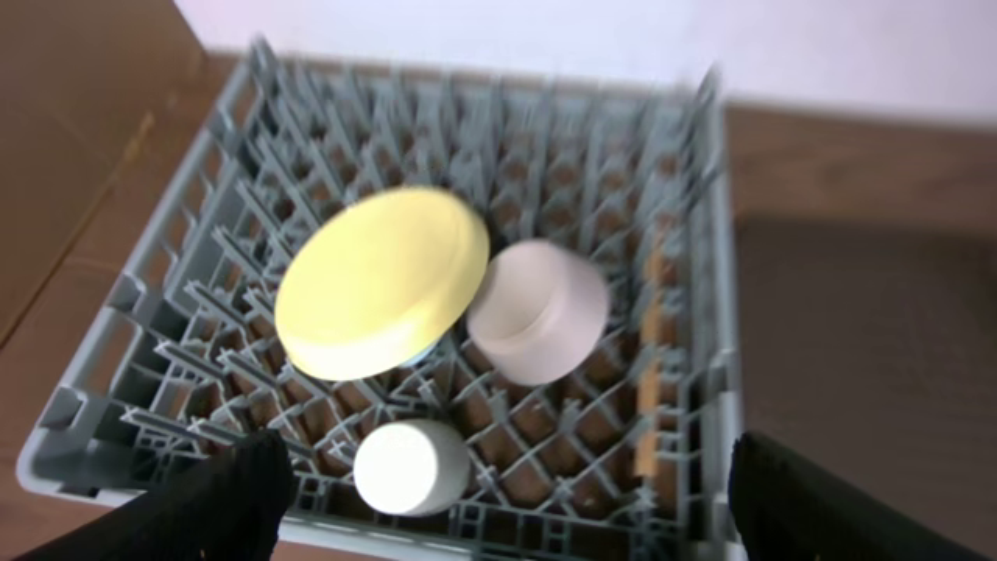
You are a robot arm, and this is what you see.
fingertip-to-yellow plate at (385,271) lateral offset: Left by 8.7 cm.
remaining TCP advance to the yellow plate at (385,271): 27.0 cm.
